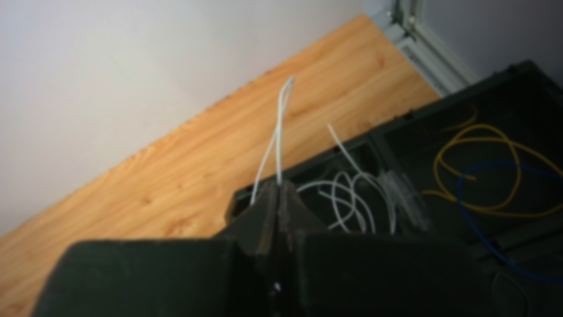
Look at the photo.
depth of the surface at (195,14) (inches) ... 12
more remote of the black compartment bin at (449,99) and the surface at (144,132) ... surface at (144,132)
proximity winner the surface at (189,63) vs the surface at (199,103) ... surface at (189,63)
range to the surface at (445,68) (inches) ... 14
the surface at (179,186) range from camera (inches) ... 16
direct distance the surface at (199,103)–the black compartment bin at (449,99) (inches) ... 12
